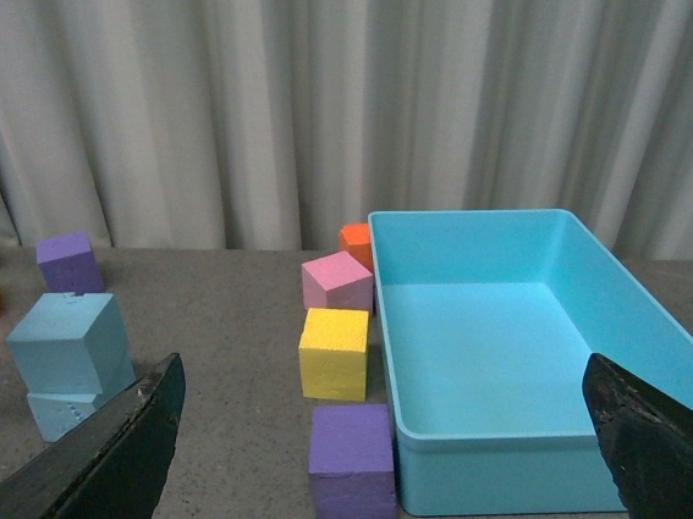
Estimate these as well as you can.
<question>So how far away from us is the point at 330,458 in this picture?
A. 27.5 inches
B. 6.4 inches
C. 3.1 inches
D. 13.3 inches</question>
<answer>D. 13.3 inches</answer>
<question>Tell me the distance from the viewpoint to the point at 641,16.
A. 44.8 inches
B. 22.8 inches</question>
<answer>B. 22.8 inches</answer>
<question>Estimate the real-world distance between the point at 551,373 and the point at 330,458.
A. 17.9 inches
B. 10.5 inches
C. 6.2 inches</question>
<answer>B. 10.5 inches</answer>
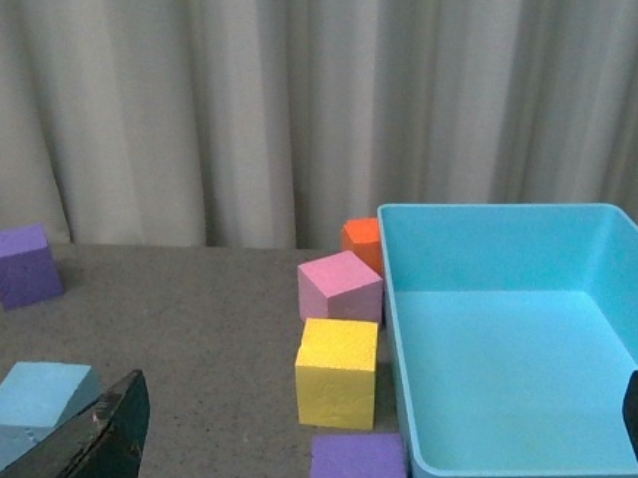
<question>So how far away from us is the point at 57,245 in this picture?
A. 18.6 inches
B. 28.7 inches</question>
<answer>B. 28.7 inches</answer>
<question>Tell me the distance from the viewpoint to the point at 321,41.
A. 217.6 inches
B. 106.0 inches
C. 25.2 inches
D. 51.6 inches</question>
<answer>C. 25.2 inches</answer>
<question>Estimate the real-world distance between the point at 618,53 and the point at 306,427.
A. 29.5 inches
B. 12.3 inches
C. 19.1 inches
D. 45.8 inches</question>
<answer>C. 19.1 inches</answer>
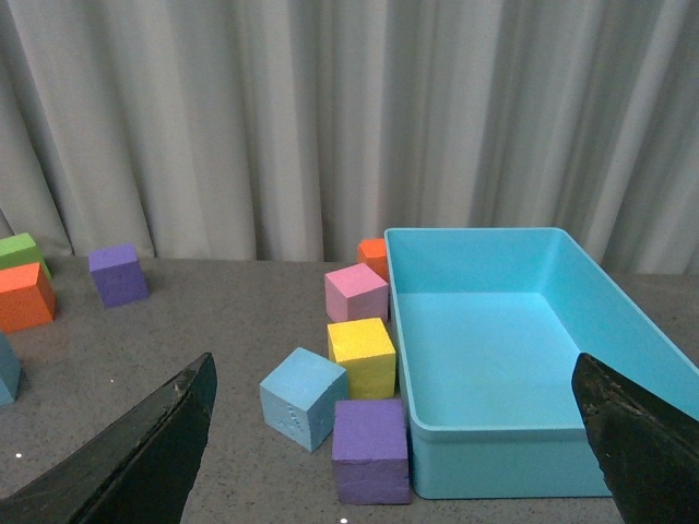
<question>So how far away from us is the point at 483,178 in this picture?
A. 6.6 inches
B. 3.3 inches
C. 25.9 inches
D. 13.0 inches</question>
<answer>C. 25.9 inches</answer>
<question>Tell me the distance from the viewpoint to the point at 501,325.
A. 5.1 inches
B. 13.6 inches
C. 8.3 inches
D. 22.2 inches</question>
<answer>D. 22.2 inches</answer>
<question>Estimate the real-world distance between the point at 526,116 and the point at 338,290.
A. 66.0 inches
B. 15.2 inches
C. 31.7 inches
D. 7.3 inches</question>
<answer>B. 15.2 inches</answer>
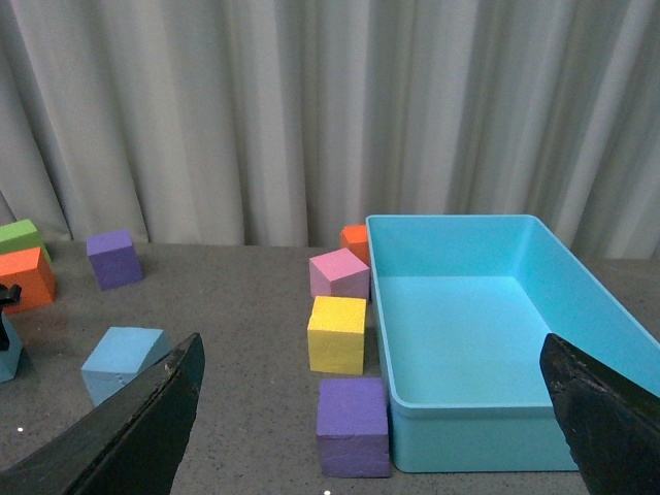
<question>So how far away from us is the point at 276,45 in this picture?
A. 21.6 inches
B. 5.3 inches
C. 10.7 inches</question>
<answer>A. 21.6 inches</answer>
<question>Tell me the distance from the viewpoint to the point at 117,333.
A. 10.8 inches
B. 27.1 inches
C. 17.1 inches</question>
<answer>C. 17.1 inches</answer>
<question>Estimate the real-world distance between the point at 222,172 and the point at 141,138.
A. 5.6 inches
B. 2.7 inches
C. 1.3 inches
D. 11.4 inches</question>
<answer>A. 5.6 inches</answer>
